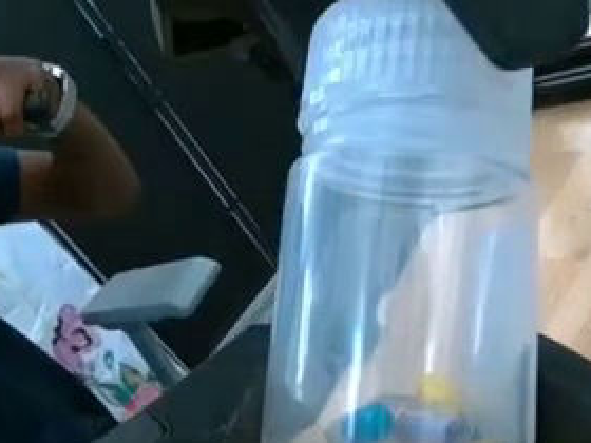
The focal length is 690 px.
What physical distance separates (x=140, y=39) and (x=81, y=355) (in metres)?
0.969

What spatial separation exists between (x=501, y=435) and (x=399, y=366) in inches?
0.56

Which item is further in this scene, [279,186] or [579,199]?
[279,186]

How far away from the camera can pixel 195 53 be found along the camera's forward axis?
185 millimetres

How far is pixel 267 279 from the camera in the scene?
2493 millimetres

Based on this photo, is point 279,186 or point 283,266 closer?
point 283,266

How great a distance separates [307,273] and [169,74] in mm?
2202

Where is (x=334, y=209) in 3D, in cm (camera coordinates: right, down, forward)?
(0.5, -0.1, 8.6)

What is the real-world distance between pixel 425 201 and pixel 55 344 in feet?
6.039

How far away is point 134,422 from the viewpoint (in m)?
0.071

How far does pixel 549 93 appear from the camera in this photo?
557mm

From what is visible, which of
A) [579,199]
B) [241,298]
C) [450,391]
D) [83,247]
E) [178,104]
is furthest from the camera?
[241,298]

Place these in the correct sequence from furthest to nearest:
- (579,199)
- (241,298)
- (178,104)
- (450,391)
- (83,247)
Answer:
(241,298), (178,104), (83,247), (579,199), (450,391)

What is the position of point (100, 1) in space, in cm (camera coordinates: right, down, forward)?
(-57.4, -64.9, 202.8)

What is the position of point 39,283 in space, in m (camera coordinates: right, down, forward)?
(-0.655, 0.160, 1.756)

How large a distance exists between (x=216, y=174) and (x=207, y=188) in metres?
0.058

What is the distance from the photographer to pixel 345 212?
85mm

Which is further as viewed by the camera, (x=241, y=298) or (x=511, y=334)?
(x=241, y=298)

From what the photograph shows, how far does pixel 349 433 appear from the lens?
7.8 cm

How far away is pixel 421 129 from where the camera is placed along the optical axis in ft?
0.279

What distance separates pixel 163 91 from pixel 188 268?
4.023 ft

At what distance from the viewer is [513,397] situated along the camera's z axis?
8.0 centimetres

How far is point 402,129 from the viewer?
8.5 centimetres
